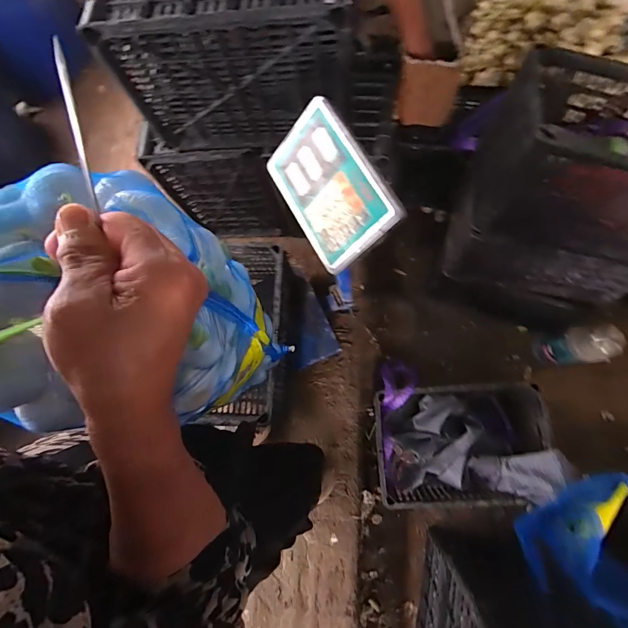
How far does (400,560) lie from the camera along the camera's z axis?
44.35 inches

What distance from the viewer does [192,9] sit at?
578mm

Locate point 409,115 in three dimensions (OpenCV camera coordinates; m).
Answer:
(0.259, -0.536, 0.990)

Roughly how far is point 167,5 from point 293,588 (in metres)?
1.359

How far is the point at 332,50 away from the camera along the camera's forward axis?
62.5cm

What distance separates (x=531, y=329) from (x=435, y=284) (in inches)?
13.57

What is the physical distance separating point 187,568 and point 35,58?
175.2 cm

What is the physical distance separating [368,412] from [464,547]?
454 mm

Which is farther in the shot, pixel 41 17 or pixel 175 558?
pixel 41 17

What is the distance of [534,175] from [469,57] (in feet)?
3.159

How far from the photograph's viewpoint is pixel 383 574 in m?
1.124

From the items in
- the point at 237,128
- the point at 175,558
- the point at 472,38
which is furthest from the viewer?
the point at 472,38

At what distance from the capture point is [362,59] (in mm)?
849

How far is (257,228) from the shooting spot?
1.257 m

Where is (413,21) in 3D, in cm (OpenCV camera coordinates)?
(23.5, -68.6, 86.0)

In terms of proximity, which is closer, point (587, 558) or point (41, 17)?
point (587, 558)

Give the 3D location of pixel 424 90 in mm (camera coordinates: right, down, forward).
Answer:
(272, -552, 905)

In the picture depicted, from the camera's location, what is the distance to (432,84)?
2.919 ft

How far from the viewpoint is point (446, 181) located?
3.940 feet

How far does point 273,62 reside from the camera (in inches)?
25.36

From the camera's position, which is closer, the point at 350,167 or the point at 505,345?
the point at 350,167

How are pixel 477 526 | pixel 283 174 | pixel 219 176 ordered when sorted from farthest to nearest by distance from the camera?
1. pixel 477 526
2. pixel 219 176
3. pixel 283 174

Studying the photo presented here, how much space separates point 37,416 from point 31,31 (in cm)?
156.1
